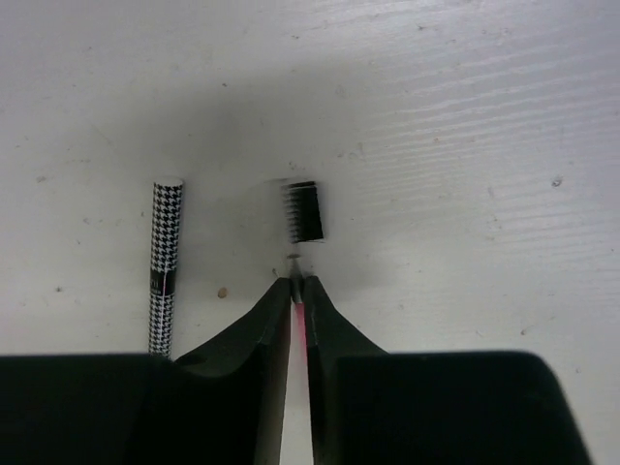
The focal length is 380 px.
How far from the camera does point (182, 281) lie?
0.15 meters

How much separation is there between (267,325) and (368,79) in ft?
0.26

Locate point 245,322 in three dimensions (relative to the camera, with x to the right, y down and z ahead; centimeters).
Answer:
(-1.7, 2.2, 9.7)

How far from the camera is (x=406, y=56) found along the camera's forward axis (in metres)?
0.12

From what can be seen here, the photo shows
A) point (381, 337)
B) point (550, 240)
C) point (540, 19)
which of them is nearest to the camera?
point (540, 19)

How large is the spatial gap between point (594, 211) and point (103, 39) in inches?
6.75

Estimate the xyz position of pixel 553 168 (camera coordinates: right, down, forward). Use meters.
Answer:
(0.080, -0.022, 0.126)

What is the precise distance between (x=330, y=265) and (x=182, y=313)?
0.07 metres

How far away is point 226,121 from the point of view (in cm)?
12.6

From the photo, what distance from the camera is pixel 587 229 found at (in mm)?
134

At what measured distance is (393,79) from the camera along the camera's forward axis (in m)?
0.12

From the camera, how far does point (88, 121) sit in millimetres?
128

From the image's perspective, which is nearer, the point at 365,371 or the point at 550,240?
the point at 365,371

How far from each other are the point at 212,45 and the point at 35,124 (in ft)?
0.23

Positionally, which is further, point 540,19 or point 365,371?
point 540,19

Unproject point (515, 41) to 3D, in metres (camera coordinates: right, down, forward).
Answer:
(0.060, -0.057, 0.111)

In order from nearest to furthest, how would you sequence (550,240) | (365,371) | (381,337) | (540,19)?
(365,371), (540,19), (550,240), (381,337)

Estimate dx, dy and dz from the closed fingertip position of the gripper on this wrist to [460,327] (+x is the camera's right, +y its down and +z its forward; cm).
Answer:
(6.6, 1.9, 0.6)

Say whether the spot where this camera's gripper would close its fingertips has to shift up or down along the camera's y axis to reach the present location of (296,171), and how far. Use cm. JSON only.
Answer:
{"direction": "up", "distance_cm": 4.1}

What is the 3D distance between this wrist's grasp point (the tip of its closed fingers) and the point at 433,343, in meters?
0.06

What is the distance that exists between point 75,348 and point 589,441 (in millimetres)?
243

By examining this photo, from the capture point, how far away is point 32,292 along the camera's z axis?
0.16 meters

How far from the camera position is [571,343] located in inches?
6.13

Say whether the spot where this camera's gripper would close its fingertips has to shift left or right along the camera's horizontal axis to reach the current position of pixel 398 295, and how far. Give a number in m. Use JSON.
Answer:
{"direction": "right", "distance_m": 0.039}

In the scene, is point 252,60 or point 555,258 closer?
point 252,60

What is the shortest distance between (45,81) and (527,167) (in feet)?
0.53

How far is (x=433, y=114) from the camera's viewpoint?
4.77 inches
